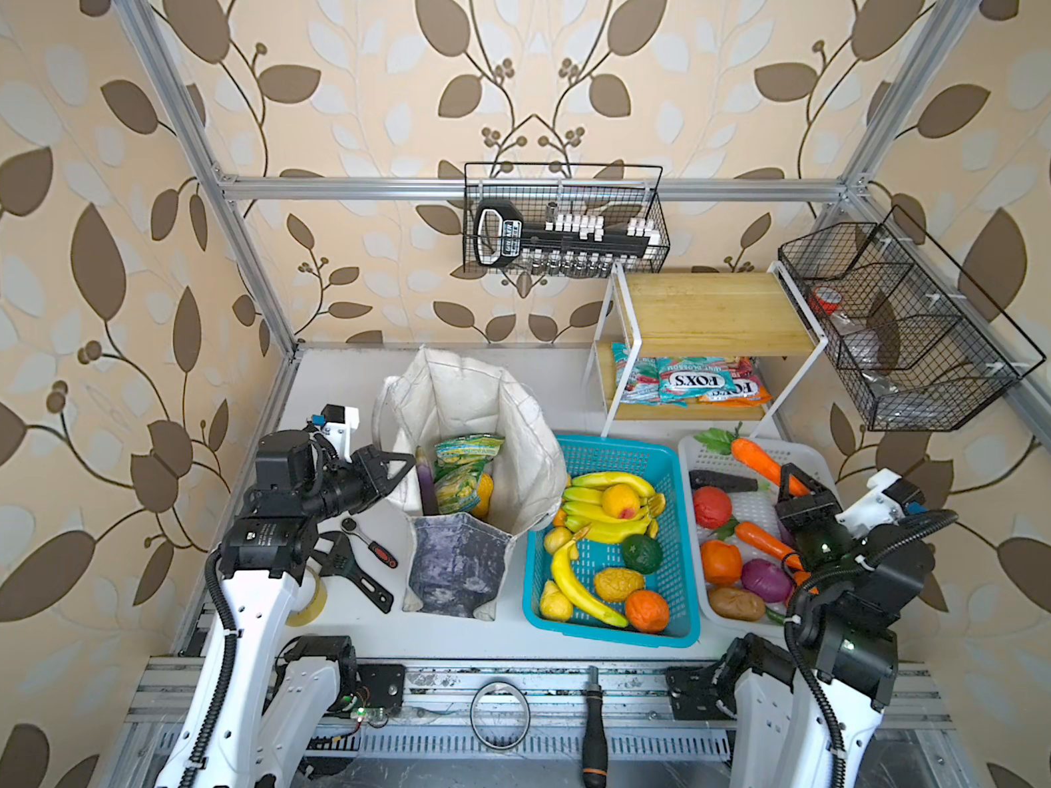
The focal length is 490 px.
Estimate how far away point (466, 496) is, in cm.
84.8
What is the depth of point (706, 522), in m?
0.900
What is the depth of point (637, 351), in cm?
75.5
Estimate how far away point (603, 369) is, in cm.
96.9
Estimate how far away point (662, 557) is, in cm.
84.8
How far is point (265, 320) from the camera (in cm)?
117.3
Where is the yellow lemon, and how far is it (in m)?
(559, 536), 0.860 m
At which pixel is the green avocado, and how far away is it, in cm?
(641, 554), 83.1 cm
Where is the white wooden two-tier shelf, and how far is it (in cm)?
(671, 347), 76.2 cm
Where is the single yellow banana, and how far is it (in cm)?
(560, 566), 80.5 cm
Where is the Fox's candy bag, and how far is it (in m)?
(687, 381), 0.882 m
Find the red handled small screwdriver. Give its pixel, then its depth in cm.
(374, 547), 89.3 cm
